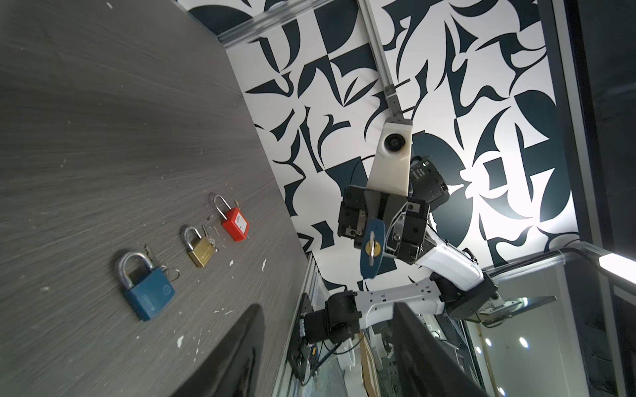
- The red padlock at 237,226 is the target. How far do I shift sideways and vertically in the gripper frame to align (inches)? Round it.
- The sideways and vertical offset from the gripper's axis to the red padlock at 237,226 is 6 inches left and 6 inches down.
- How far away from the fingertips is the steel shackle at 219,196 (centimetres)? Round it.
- I'd put it at 36 centimetres.
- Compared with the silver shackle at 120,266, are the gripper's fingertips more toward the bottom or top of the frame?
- The gripper's fingertips are closer to the bottom edge than the silver shackle at 120,266.
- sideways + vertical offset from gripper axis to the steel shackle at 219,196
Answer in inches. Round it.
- Aligning the claw with the steel shackle at 219,196 in the gripper frame takes 7 inches left and 4 inches down.
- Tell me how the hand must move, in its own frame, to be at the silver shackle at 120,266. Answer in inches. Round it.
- It's 8 inches left, 3 inches down and 4 inches forward in the gripper's frame.
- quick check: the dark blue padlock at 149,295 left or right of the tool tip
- I'd say left.
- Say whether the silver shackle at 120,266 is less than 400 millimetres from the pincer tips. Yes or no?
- Yes.
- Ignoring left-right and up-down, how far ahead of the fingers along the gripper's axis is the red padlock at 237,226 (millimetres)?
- Approximately 268 millimetres.
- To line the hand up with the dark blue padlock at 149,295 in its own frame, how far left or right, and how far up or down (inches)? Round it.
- It's 7 inches left and 4 inches down.
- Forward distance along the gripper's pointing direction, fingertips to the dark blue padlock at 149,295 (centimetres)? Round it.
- Around 9 centimetres to go.
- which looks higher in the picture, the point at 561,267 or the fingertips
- In the picture, the point at 561,267 appears higher than the fingertips.
